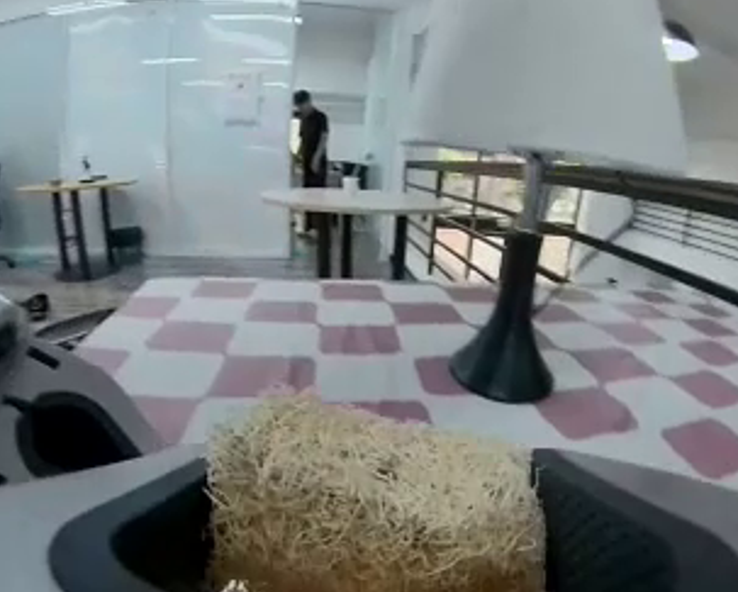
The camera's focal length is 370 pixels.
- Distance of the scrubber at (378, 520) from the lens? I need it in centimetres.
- The camera is 6.4 centimetres from the scrubber at (378, 520).
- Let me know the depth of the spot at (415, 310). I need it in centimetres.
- Estimated at 46.5 centimetres.
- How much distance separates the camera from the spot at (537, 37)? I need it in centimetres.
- Looks like 15.9 centimetres.
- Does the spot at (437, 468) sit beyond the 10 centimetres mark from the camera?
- No.
